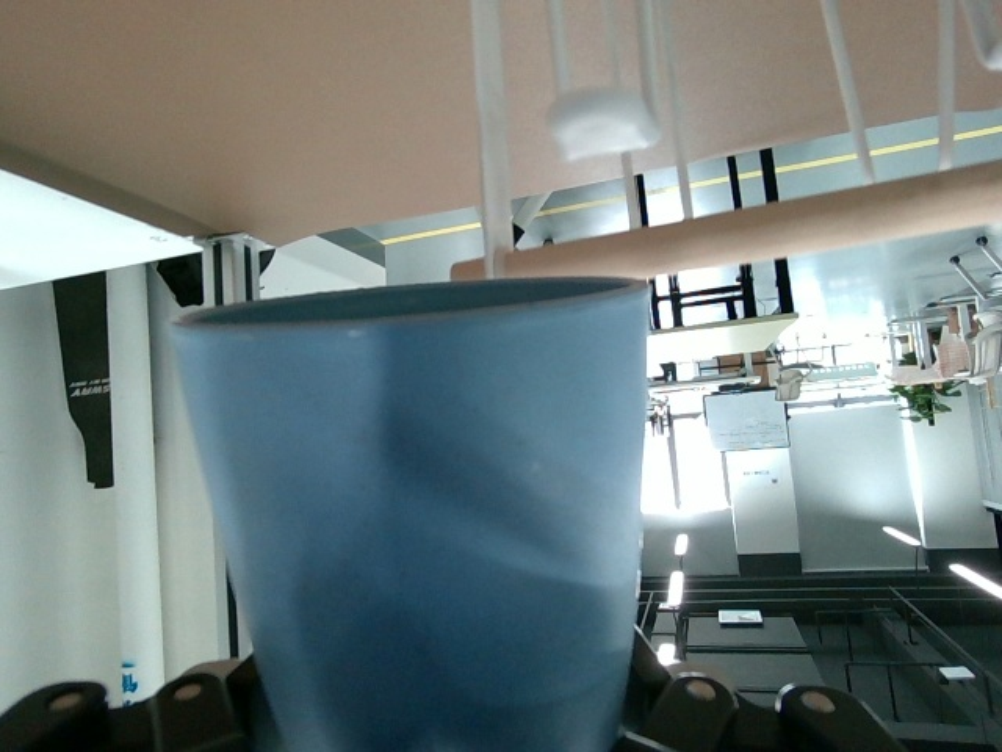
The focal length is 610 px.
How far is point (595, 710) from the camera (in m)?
0.101
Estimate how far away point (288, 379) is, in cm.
7.4
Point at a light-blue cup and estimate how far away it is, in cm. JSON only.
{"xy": [423, 450], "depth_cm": 7.6}
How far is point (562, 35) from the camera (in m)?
0.313
